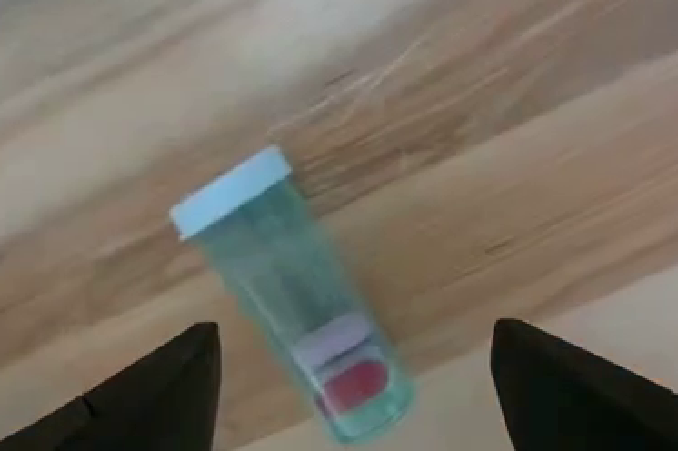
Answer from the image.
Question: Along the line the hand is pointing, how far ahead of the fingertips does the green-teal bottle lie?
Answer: 0.8 inches

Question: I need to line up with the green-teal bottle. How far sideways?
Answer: Left 0.4 inches

